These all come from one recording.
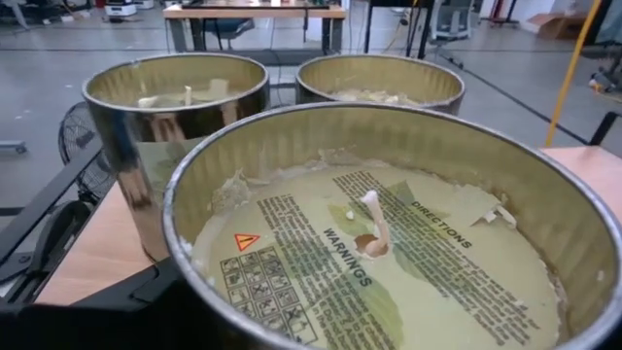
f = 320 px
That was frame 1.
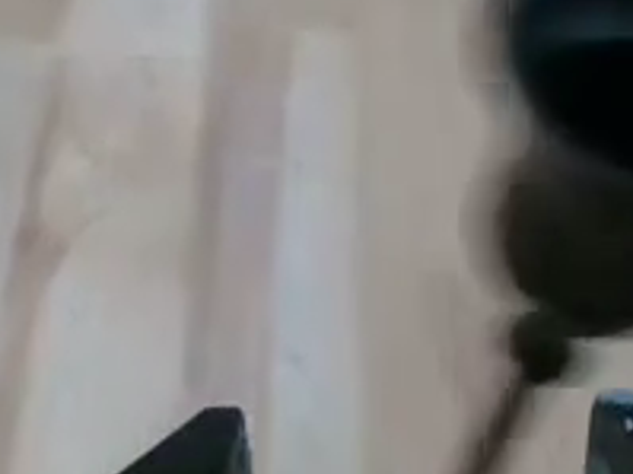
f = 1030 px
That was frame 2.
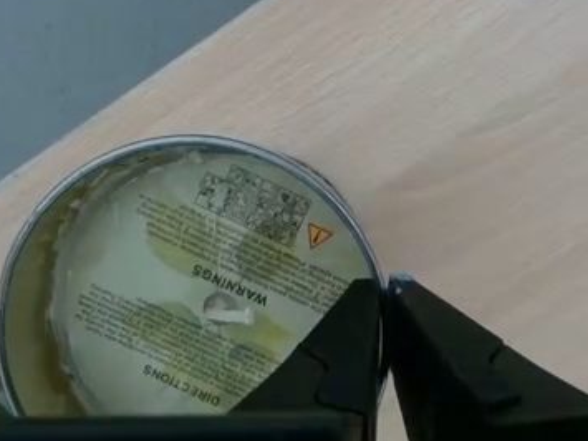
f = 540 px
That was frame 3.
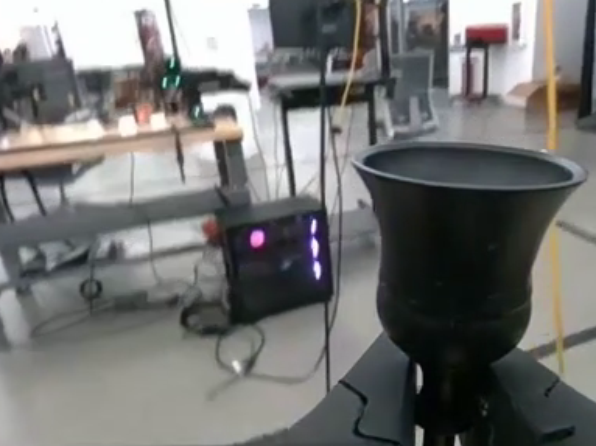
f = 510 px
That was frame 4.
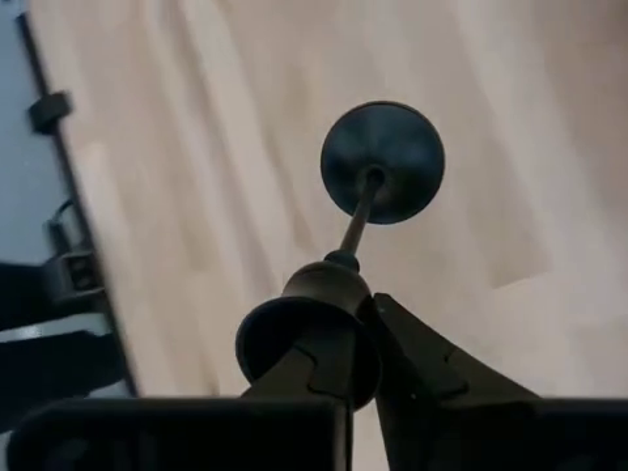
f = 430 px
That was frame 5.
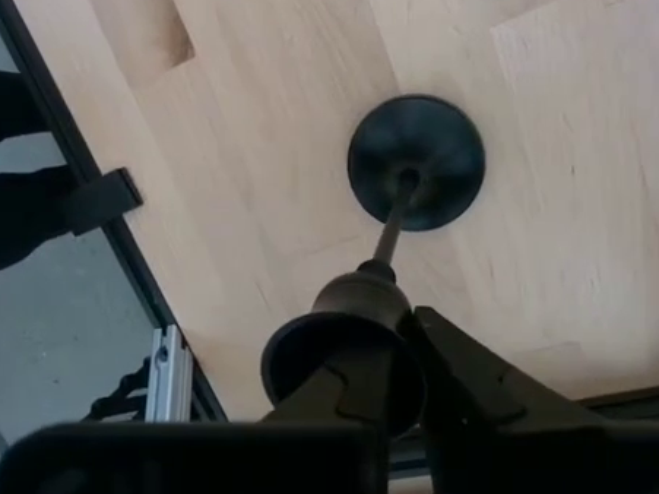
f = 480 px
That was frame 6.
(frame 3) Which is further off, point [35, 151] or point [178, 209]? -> Point [35, 151]
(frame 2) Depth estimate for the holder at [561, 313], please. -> 0.10 metres
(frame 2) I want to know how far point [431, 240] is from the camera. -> 0.30 metres
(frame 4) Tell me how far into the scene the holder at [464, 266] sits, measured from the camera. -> 0.07 metres
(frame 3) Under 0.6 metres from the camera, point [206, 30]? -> No
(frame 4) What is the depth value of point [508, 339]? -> 0.07 metres
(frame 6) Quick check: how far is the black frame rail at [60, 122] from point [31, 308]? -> 1.56 metres
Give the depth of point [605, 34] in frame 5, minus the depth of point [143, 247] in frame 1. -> 0.17 metres
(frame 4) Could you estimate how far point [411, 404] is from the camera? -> 0.07 metres
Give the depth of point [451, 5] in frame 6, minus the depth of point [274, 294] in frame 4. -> -2.12 metres
